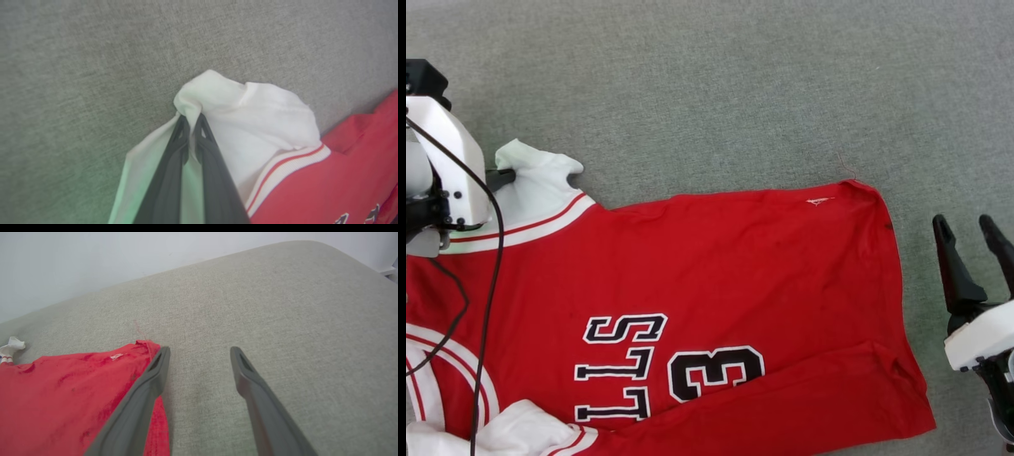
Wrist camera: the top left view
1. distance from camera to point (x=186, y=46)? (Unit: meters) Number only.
0.082
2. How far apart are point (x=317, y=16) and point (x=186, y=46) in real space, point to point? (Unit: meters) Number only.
0.103
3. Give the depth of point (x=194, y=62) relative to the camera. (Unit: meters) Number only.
0.084
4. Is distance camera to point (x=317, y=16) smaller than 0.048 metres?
No
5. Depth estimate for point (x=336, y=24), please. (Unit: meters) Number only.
0.114
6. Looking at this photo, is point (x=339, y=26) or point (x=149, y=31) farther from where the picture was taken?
point (x=339, y=26)
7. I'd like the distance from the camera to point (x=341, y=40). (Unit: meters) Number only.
0.117
